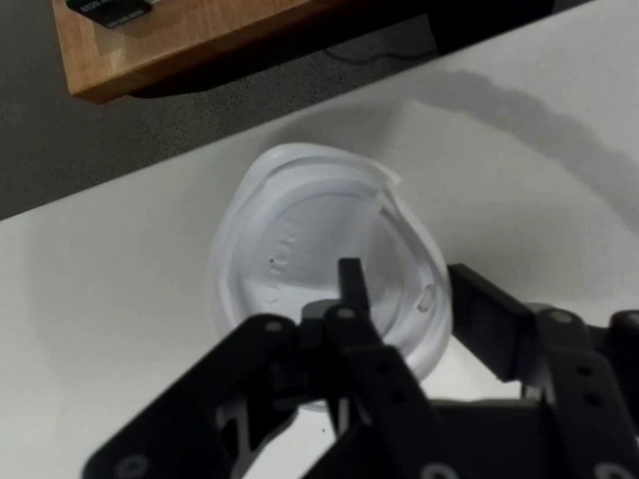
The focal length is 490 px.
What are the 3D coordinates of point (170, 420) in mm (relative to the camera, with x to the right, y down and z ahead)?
(-27, 33, 88)

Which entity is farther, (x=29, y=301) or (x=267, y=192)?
(x=29, y=301)

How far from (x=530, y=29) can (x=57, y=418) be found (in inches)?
9.95

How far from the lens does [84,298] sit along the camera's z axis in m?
0.220

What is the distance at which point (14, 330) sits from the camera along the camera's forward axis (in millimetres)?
235

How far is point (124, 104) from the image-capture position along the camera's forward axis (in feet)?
4.285

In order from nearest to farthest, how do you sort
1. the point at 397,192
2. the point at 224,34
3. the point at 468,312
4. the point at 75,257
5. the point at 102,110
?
1. the point at 468,312
2. the point at 397,192
3. the point at 75,257
4. the point at 224,34
5. the point at 102,110

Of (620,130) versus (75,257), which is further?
(75,257)

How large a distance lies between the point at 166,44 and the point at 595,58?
269 millimetres

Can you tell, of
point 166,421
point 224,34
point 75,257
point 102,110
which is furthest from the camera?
point 102,110

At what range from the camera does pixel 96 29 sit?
1.137ft

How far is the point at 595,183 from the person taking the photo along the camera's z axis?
15.4 cm

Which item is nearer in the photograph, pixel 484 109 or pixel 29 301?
pixel 484 109

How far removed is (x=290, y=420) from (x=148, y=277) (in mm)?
113

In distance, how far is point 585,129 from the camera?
15.5 cm

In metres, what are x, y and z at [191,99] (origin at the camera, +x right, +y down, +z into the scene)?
(-0.325, -0.355, 1.236)

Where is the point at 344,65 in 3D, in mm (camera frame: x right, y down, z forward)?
(56, -395, 1109)

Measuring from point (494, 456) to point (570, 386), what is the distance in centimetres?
2.2

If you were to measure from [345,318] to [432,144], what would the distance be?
0.077 m

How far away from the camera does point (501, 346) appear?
0.407ft

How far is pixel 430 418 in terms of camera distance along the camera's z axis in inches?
3.22

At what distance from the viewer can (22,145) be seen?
142.3cm

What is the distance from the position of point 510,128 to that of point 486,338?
7.2 cm
